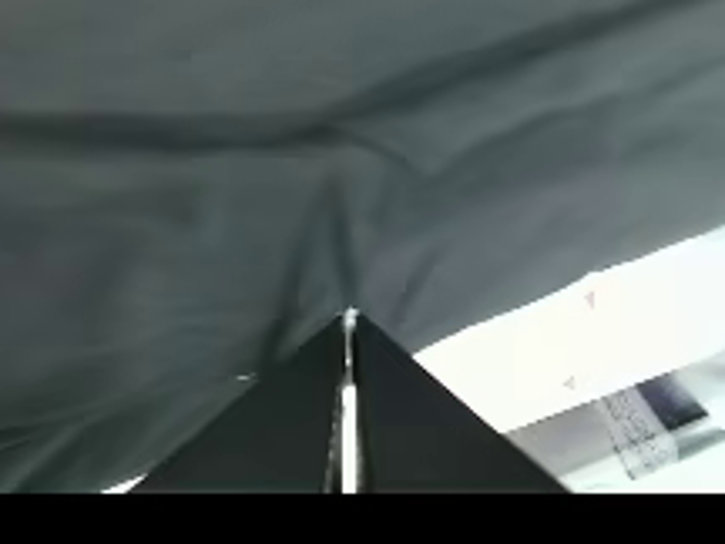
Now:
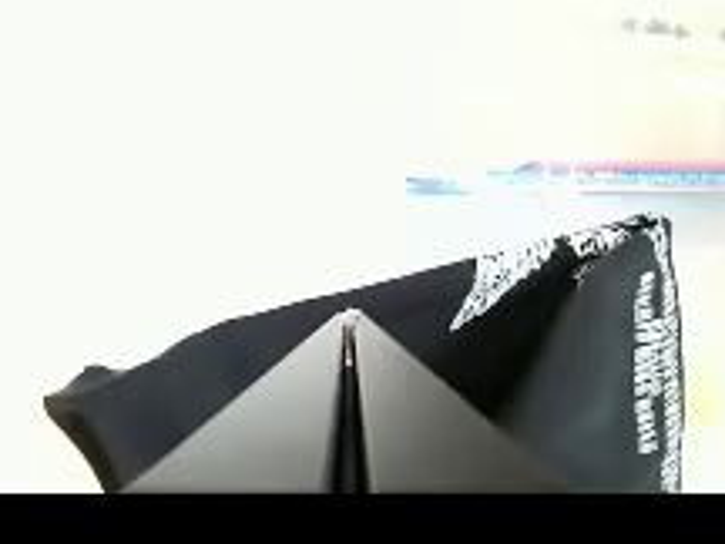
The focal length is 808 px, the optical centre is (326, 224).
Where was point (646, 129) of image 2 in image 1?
out of view
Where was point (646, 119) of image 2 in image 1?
out of view
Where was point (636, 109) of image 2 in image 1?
out of view
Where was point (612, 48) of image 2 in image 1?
out of view
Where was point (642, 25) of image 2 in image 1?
out of view
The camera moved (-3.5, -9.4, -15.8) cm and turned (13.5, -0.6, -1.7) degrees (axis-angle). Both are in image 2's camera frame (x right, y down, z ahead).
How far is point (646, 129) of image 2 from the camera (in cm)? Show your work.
In image 1: out of view, so can't triangulate
Depth ≈ 48.7 cm
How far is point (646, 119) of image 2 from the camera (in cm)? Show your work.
In image 1: out of view, so can't triangulate
Depth ≈ 48.7 cm
